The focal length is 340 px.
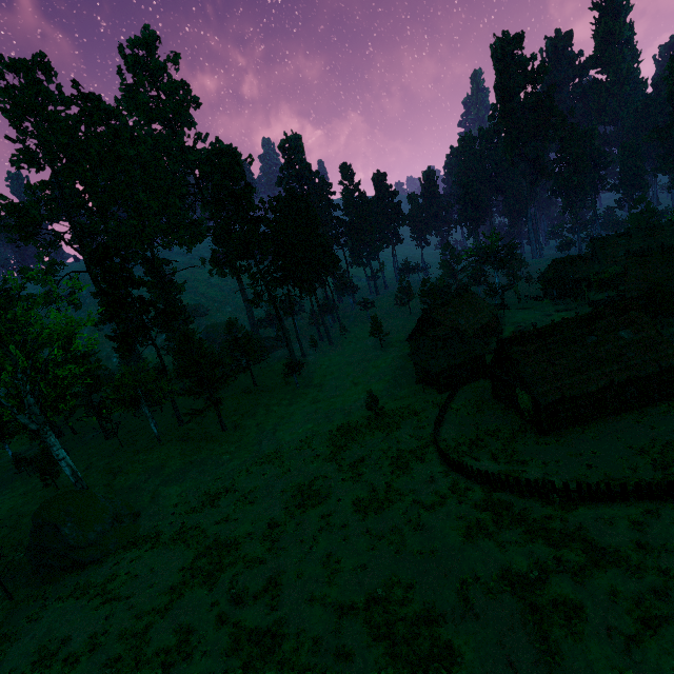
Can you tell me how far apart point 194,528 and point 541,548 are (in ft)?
82.4

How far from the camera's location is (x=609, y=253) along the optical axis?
58.0 m

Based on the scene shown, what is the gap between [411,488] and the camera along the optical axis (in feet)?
81.1

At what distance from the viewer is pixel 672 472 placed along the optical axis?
2008 cm

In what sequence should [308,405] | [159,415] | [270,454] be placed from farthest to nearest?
[159,415] > [308,405] > [270,454]

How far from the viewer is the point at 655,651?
39.3ft

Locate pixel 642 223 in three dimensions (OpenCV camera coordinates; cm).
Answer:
(5711, -2113, 6291)

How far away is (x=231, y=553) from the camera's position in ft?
78.4

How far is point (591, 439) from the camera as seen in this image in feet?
87.0

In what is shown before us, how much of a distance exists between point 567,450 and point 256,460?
28.6 meters

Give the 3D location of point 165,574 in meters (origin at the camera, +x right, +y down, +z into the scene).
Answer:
(-12.01, 16.66, 23.64)

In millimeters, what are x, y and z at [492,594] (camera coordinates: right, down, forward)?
(7159, 11867, 15531)

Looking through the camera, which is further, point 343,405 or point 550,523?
point 343,405

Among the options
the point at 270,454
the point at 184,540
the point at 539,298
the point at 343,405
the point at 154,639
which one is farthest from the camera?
the point at 539,298

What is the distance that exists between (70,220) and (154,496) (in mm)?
44833

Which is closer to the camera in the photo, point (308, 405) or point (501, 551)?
point (501, 551)

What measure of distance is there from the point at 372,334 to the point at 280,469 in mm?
32304

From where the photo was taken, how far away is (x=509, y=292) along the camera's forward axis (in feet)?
246

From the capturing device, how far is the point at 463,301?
51281 mm

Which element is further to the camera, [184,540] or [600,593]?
[184,540]

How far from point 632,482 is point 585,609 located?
29.3 feet

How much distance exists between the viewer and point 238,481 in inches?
1309

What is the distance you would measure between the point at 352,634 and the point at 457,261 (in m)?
75.6
